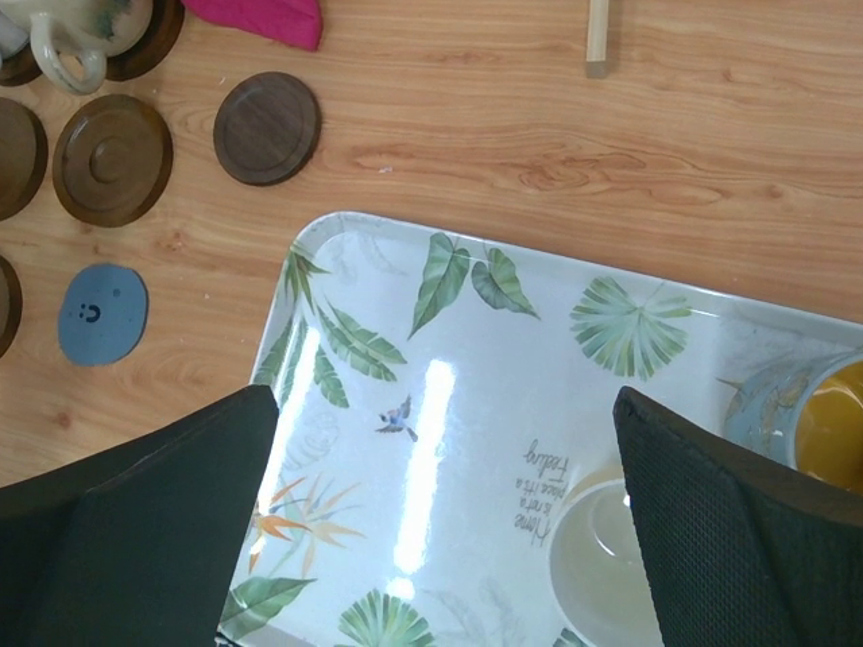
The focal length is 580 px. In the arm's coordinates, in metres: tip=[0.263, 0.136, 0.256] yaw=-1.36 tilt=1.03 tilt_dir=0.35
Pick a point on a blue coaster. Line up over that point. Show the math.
Blue coaster: at (103, 316)
Going straight down, the gripper lands at: (538, 402)
Offset right in the image ≈ -0.348 m
Offset up in the image ≈ 0.069 m
Image right, in the arm's axes = (cos(yaw), sin(yaw)) = (cos(-1.36), sin(-1.36)) = (0.209, -0.978)
Image up, in the arm's axes = (-sin(yaw), cos(yaw)) = (0.978, 0.209)
Move = offset right × image right + offset up × image up = -0.348 × (0.209, -0.978) + 0.069 × (0.978, 0.209) = (-0.005, 0.355) m
Goal = tip + move = (0.263, 0.136) + (-0.005, 0.355) = (0.258, 0.491) m
Distance to move = √((-0.005)² + 0.355²) = 0.355 m
Lined up before moving (within 0.02 m)? 0.355 ≥ 0.02, so no
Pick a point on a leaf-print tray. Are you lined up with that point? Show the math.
Leaf-print tray: at (456, 344)
Going straight down, the gripper lands at: (538, 402)
Offset right in the image ≈ -0.054 m
Offset up in the image ≈ 0.038 m
Image right, in the arm's axes = (cos(yaw), sin(yaw)) = (cos(-1.36), sin(-1.36)) = (0.209, -0.978)
Image up, in the arm's axes = (-sin(yaw), cos(yaw)) = (0.978, 0.209)
Move = offset right × image right + offset up × image up = -0.054 × (0.209, -0.978) + 0.038 × (0.978, 0.209) = (0.026, 0.061) m
Goal = tip + move = (0.263, 0.136) + (0.026, 0.061) = (0.289, 0.197) m
Distance to move = √(0.026² + 0.061²) = 0.066 m
Lined up (within 0.02 m)? 0.066 ≥ 0.02, so no
